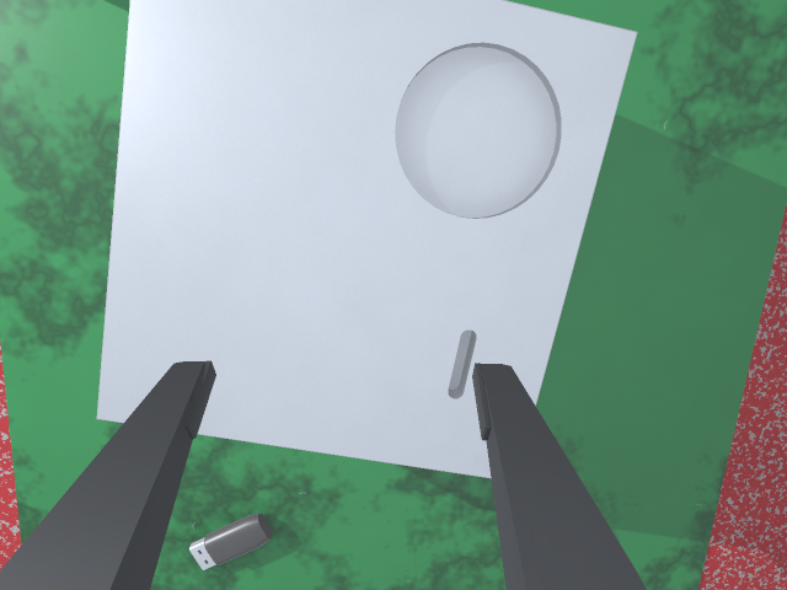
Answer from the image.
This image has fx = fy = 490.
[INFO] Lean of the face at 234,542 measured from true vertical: 88 degrees
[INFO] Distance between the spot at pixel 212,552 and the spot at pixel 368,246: 18.6 cm
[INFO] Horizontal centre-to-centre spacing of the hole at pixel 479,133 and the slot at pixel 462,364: 7.1 cm
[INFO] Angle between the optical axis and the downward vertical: 13 degrees
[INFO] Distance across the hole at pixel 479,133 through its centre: 4.9 cm
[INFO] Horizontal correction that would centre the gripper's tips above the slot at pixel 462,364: 3.8 cm
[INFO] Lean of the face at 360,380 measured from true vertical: 90 degrees
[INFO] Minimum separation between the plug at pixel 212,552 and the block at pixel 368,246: 7.8 cm
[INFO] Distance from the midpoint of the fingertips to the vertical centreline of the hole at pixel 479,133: 6.9 cm
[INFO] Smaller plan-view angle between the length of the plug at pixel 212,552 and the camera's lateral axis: 25 degrees
